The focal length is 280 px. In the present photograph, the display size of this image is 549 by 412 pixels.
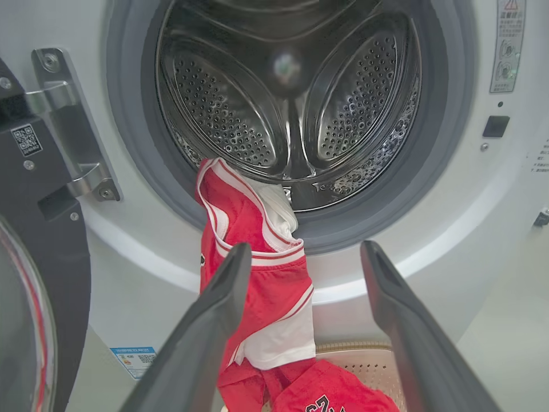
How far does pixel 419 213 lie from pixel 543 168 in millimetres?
132

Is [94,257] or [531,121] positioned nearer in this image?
[531,121]

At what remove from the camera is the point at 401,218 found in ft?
1.020

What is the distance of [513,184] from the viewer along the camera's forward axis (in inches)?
10.72

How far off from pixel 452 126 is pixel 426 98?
0.120 feet

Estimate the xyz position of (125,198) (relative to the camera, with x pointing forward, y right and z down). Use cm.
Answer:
(30.3, -15.3, -0.7)

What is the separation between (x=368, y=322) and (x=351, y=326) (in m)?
0.026

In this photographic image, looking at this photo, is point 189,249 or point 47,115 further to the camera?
point 189,249

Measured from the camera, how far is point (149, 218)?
1.034ft

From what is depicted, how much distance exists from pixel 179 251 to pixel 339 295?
21.3cm

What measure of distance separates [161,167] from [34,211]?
0.105 m

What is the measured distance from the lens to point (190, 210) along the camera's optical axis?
315 mm

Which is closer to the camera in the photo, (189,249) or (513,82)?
(513,82)

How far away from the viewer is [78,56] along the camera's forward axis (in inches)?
9.10

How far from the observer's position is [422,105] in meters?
0.258

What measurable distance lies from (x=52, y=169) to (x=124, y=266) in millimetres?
145

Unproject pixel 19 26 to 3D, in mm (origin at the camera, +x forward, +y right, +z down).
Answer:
(214, -187, -132)

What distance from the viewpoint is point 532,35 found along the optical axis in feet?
0.685

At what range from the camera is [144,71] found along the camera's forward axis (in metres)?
0.252

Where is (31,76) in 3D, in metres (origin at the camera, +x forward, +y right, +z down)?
(0.237, -0.195, -0.104)

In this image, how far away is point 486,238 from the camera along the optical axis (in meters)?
0.314
